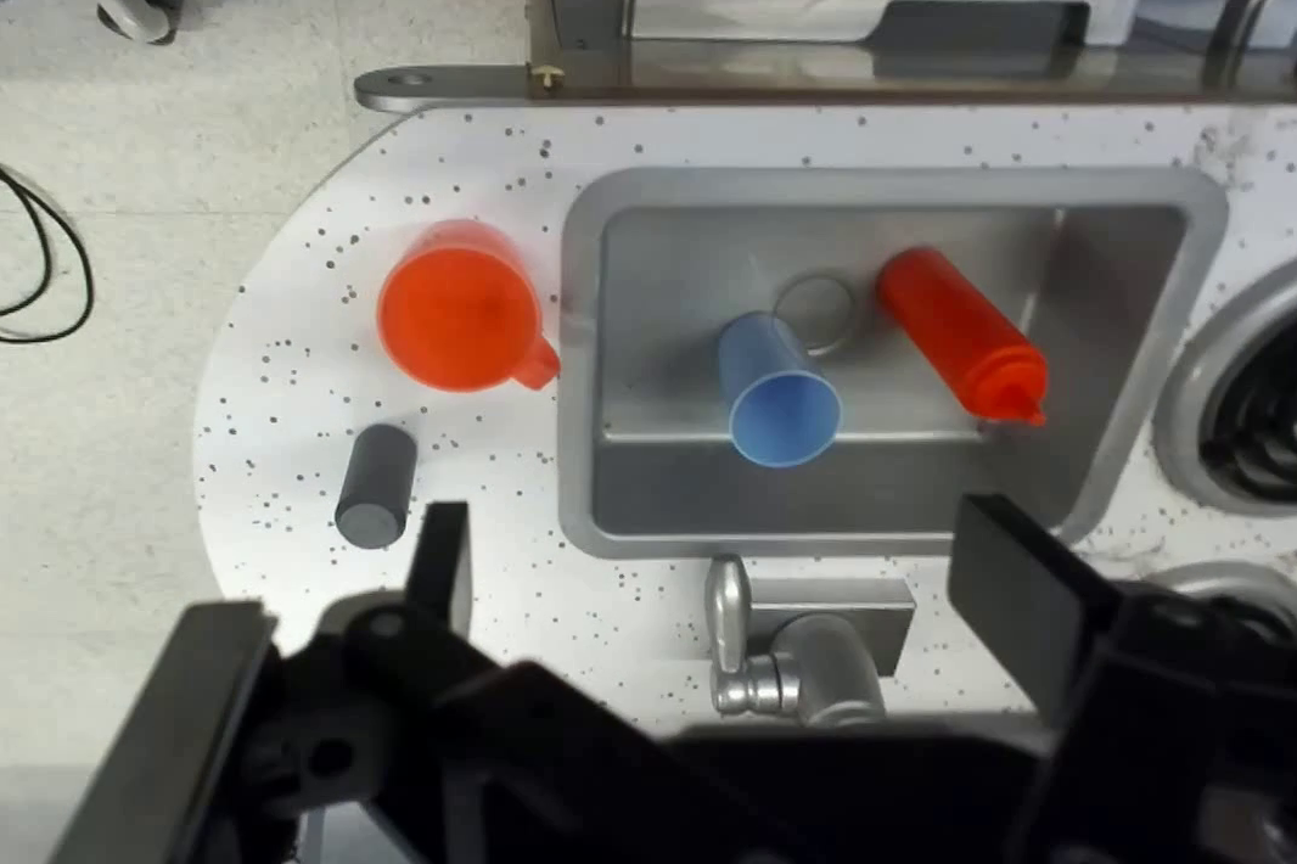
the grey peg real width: 3 cm
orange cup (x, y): (458, 312)
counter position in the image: (501, 473)
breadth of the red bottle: 4 cm
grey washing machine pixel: not in this picture
